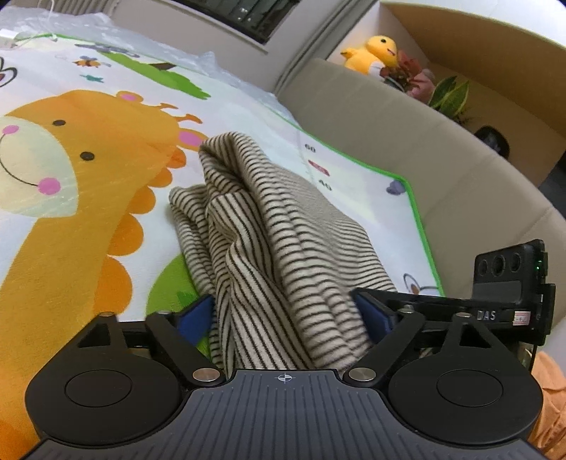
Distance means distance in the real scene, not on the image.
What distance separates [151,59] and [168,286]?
2.124 feet

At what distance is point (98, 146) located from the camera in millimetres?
182

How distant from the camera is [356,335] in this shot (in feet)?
0.367

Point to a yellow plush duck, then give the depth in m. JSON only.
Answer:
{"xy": [371, 53], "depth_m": 1.054}

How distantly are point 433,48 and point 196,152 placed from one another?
159.9cm

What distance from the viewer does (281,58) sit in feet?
5.843

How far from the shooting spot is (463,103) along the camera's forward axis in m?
0.796

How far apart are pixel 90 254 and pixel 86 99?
22.0 centimetres

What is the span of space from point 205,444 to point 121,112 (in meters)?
0.314

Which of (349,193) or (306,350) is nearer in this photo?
(306,350)

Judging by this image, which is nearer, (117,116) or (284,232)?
(284,232)

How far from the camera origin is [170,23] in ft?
4.427

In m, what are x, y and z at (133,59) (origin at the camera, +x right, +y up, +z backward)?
(-0.339, 0.393, -0.429)

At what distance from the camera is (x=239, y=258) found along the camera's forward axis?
129 millimetres

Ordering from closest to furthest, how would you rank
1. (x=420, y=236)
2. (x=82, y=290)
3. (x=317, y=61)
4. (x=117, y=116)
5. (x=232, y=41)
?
(x=82, y=290)
(x=117, y=116)
(x=420, y=236)
(x=317, y=61)
(x=232, y=41)

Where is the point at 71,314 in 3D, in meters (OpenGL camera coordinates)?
(-0.101, -0.038, -0.092)

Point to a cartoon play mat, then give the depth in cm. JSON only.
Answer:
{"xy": [81, 149], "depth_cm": 16.6}

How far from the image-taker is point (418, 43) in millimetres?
1154

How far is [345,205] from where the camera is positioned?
466 mm
